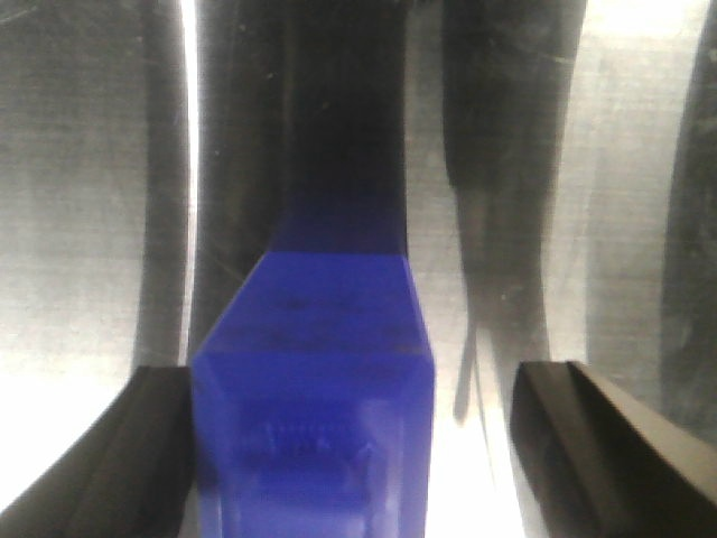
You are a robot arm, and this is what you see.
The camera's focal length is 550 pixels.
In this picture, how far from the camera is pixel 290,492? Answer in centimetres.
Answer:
Around 9.1 cm.
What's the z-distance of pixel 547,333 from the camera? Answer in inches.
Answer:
It's about 6.6 in away.
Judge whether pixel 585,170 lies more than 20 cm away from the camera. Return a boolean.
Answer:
false
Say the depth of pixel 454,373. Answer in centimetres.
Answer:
Close to 17.0 cm.
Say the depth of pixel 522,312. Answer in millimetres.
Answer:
Around 165 mm.
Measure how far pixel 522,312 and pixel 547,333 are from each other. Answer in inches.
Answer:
Estimated: 0.4 in.
